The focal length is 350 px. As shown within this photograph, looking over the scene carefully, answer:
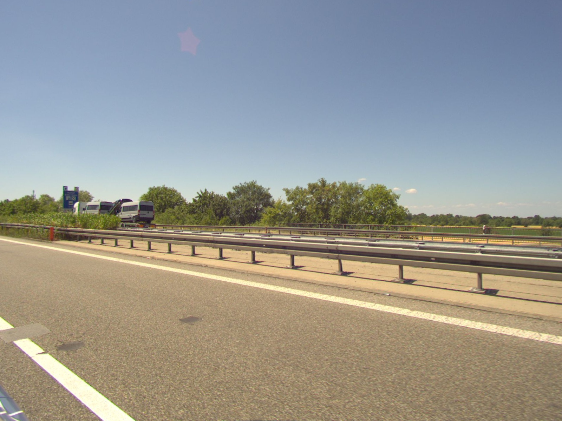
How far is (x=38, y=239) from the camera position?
19.8 metres

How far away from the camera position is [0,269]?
362 inches

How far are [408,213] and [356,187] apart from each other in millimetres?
5140

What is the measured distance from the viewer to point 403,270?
26.5 ft

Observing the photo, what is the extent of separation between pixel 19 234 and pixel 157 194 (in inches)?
1596

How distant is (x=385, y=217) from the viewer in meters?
32.1

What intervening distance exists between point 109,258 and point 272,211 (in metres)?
30.6

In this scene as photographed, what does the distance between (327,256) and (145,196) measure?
6731 cm

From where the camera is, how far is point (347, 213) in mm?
33522

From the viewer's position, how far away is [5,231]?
2802 centimetres

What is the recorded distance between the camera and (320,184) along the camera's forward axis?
36.0 metres

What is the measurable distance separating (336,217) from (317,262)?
24.6 m

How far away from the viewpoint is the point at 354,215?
33.3 meters

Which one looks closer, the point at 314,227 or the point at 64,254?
the point at 64,254

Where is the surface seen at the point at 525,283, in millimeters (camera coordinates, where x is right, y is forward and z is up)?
(4371, 6478, -1276)

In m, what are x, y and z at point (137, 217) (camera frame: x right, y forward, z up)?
(-16.11, 38.57, -0.79)

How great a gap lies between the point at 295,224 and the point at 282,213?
140 inches

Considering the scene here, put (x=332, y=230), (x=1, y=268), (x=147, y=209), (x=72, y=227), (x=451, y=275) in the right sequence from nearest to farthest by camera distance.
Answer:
1. (x=451, y=275)
2. (x=1, y=268)
3. (x=72, y=227)
4. (x=332, y=230)
5. (x=147, y=209)

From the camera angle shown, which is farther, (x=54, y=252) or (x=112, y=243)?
(x=112, y=243)

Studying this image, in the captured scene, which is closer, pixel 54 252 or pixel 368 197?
pixel 54 252

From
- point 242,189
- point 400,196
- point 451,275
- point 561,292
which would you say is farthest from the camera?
point 242,189

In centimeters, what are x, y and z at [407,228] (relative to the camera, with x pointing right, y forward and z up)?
(1097, 3097, -155)

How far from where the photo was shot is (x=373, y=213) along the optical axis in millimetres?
31849
